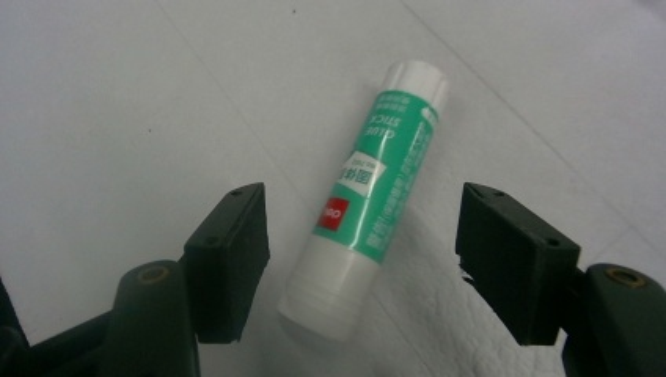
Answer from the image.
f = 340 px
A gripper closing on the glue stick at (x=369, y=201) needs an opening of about 2.3 cm.
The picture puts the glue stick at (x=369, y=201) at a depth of 10.7 cm.
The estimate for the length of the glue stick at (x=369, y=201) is 9.6 cm.
